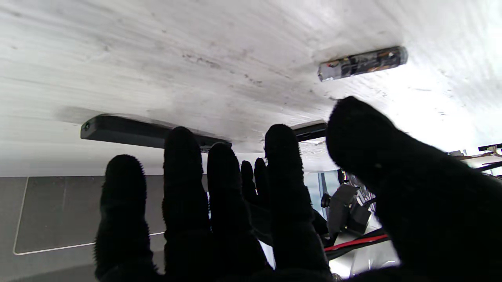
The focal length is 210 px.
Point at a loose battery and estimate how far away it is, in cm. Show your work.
Pixel: (363, 62)
Edge pixels: (360, 53), (364, 73)
Span in pixels = √((364 - 360)² + (73 - 53)²) = 20 px
Actual span ≈ 1.1 cm
Depth = focal length · actual span / span in pixels = 210 · 1.1 / 20 = 11.6 cm
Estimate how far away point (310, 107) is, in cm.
18.0
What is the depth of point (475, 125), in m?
0.31
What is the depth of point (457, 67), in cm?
13.7
